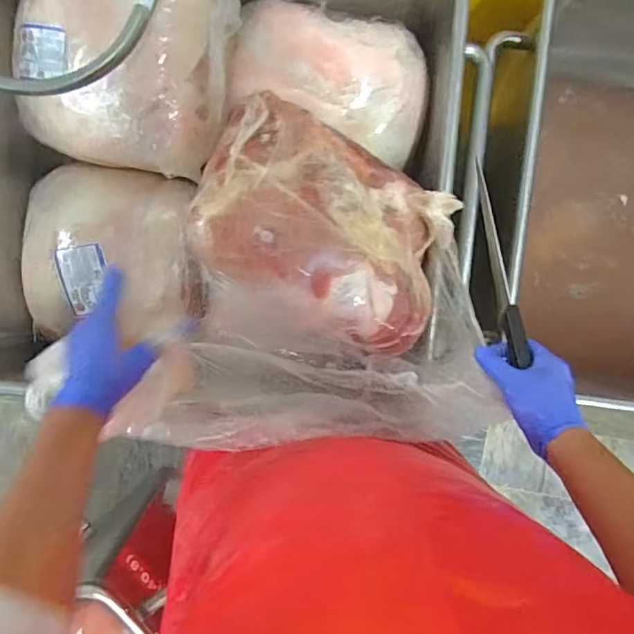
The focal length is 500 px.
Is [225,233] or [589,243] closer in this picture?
[225,233]

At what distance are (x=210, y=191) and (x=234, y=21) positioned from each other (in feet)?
1.011

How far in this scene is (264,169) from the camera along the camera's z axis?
594 mm

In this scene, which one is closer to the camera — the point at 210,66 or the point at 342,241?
the point at 342,241

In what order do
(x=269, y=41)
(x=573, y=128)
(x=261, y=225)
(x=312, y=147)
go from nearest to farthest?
1. (x=261, y=225)
2. (x=312, y=147)
3. (x=269, y=41)
4. (x=573, y=128)

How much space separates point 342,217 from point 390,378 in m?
0.207

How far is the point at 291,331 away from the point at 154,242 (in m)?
0.253

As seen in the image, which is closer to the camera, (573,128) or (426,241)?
(426,241)

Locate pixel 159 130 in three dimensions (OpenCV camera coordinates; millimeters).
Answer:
(-208, -246, 661)

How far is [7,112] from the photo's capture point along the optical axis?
2.389 ft

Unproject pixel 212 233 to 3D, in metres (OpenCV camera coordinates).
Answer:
(-0.117, -0.094, 0.563)

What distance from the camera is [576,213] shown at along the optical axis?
1.096 m

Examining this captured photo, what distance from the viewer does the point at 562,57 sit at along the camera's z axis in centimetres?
97.5

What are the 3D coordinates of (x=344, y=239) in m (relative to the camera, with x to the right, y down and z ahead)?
(0.033, -0.094, 0.612)

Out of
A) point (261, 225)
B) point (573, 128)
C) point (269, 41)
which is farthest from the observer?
point (573, 128)

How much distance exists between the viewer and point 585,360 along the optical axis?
1268 millimetres

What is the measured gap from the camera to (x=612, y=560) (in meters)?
0.422

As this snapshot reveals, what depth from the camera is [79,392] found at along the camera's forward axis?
1.587ft

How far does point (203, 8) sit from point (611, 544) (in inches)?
29.54

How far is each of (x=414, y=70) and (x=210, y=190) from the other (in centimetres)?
38.3

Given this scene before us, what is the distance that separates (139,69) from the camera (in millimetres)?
639

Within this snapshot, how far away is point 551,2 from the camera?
0.722 metres

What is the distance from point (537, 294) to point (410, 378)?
0.856 metres
